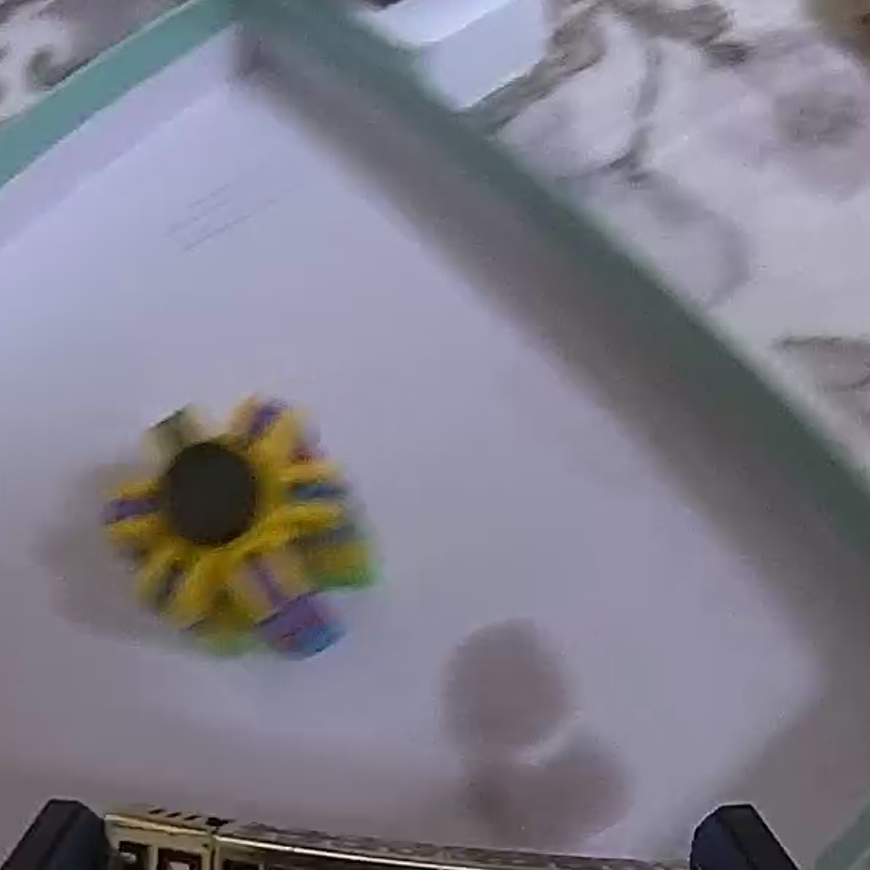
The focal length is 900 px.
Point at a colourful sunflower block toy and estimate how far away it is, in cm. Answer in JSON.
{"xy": [240, 532], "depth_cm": 13.2}
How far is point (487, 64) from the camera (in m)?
0.194
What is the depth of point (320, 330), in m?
0.187
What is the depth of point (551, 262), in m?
0.174
